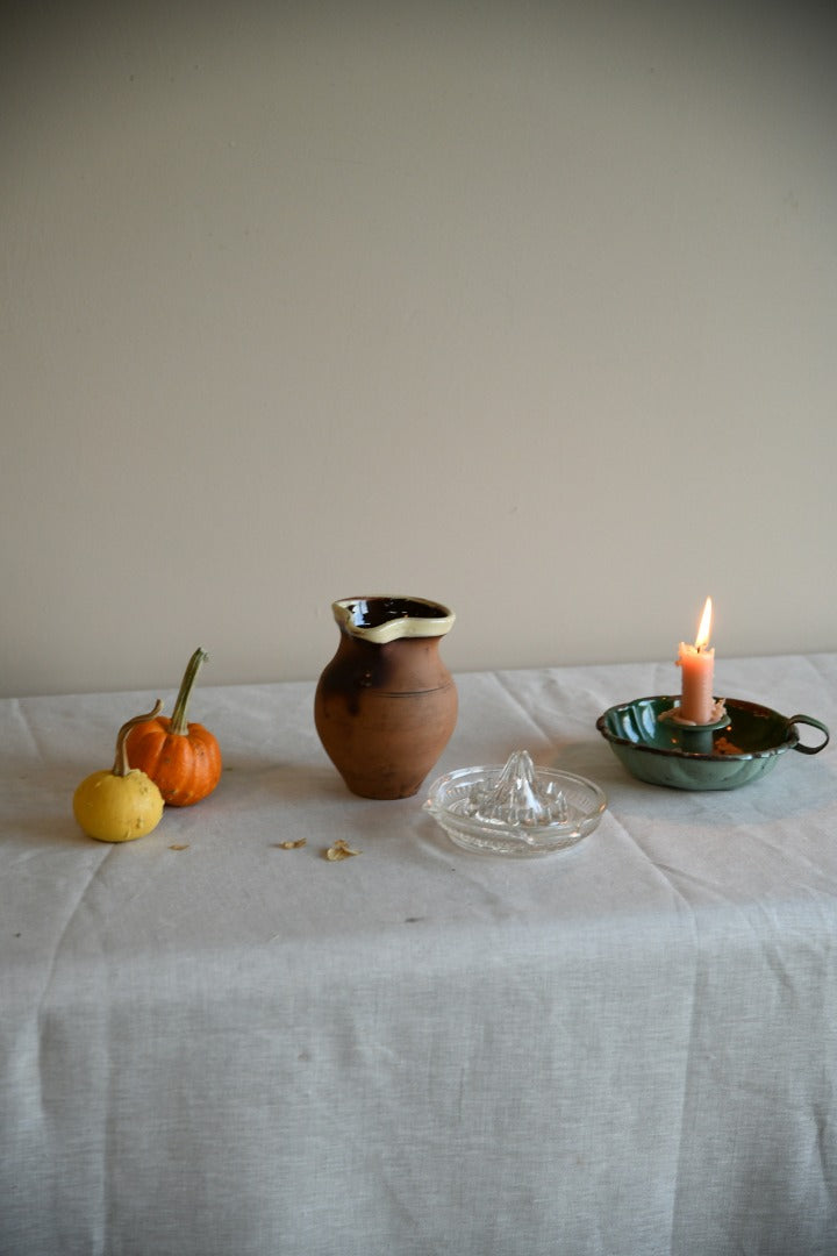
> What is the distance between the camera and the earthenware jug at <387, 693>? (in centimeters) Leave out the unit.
116.6
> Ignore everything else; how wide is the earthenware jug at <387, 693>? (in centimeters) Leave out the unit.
9.2
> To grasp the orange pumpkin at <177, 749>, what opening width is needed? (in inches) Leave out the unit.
2.5
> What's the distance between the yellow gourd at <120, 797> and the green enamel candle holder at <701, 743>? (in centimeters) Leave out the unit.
41.7
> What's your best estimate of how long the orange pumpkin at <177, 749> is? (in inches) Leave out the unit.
4.2
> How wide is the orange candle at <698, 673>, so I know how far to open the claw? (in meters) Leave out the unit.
0.021
